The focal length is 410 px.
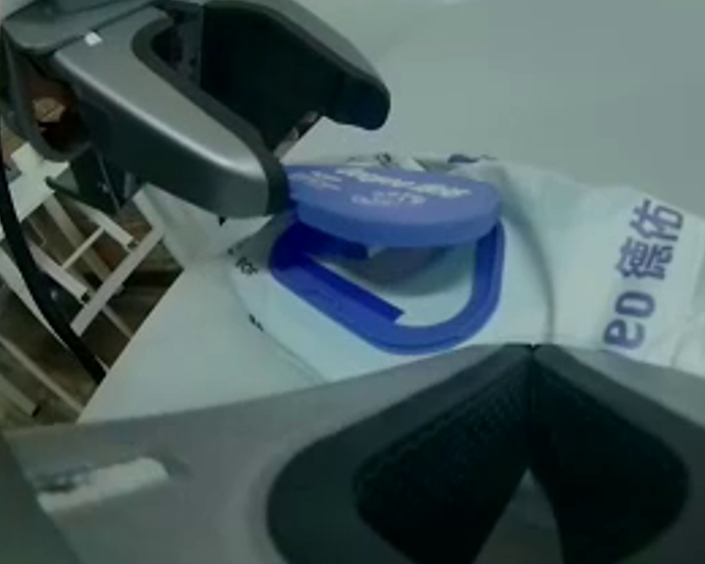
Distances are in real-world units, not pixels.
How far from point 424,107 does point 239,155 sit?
0.250 metres

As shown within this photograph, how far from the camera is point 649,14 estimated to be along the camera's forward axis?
11.04 inches

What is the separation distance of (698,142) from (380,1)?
799mm

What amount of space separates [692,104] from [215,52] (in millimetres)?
266

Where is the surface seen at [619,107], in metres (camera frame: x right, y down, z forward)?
(0.162, -0.104, 0.201)

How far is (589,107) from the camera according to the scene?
0.217 m

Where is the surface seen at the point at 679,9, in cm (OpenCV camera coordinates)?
(32.6, -27.5, 26.4)

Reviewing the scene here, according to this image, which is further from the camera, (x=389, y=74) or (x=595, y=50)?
(x=389, y=74)

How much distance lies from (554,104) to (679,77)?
0.096m

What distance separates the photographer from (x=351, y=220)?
4.89 inches

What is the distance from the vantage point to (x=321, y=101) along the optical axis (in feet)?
0.600

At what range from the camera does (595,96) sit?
22.3cm

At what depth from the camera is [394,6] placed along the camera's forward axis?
2.433ft

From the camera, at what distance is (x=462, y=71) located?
0.351 metres

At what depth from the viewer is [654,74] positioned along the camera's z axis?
0.206m
